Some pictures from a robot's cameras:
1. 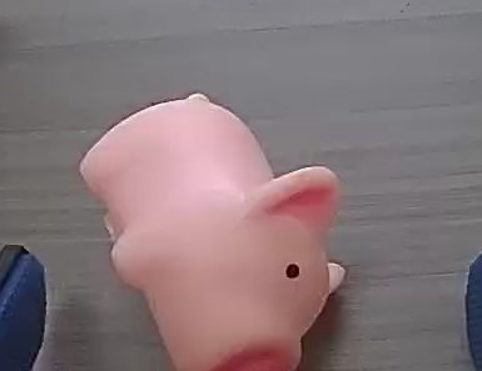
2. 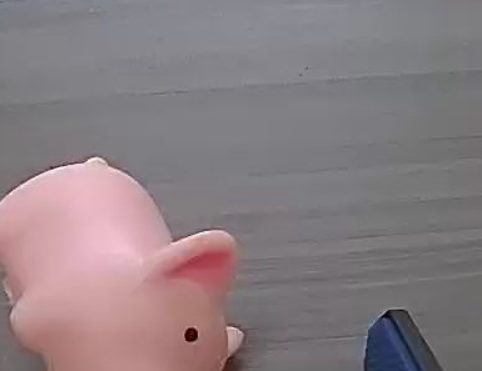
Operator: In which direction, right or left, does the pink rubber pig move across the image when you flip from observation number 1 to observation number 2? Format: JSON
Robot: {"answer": "left"}
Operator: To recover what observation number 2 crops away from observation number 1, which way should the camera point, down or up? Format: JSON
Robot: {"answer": "down"}
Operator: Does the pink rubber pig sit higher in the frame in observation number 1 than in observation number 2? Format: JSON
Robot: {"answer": "yes"}
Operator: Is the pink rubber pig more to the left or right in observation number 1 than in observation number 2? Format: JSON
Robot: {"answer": "right"}
